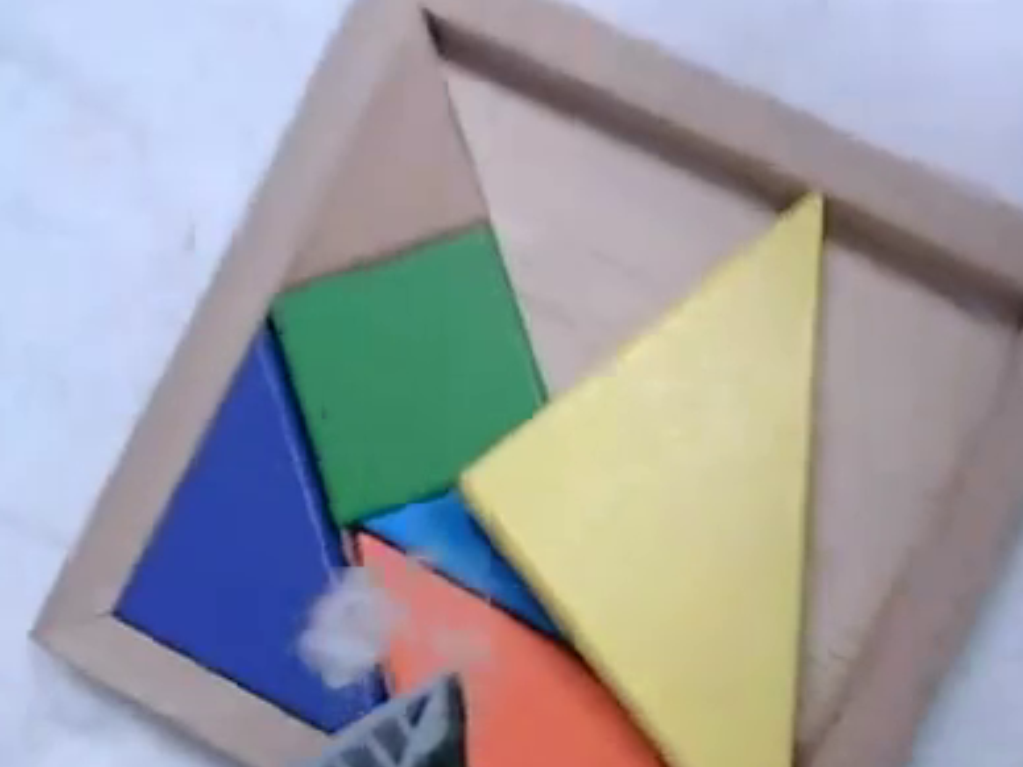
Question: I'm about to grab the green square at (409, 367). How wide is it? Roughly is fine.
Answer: The width of the green square at (409, 367) is 3cm.

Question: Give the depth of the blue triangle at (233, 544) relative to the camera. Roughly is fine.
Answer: The estimated depth of the blue triangle at (233, 544) from the camera is 17cm.

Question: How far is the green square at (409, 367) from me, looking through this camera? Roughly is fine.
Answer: The green square at (409, 367) is at a depth of 16cm.

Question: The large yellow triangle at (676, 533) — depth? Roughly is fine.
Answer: The distance from the camera to the large yellow triangle at (676, 533) is 16cm.

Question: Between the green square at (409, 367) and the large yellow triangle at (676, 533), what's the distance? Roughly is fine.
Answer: The green square at (409, 367) and the large yellow triangle at (676, 533) sit about 4cm from each other.

